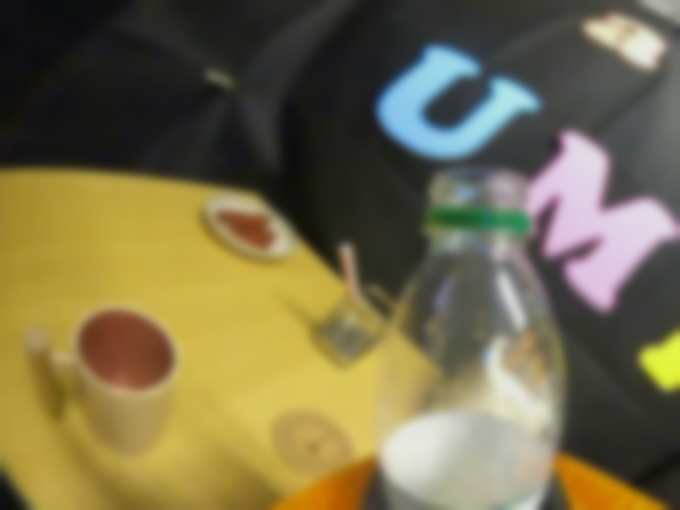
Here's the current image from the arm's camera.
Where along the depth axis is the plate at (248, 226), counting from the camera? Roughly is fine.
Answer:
733 mm.
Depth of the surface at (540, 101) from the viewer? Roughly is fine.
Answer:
604 mm.
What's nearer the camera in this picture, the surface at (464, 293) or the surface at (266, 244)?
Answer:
The surface at (464, 293).
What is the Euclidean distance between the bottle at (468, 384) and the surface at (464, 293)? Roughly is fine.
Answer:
28 mm.
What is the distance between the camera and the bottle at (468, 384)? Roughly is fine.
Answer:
80 mm.
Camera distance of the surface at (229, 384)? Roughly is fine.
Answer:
348 mm.
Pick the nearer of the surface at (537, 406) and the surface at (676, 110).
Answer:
The surface at (537, 406).
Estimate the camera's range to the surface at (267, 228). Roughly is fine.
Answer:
793 mm.
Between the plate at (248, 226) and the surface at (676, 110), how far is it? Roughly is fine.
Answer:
990 mm.
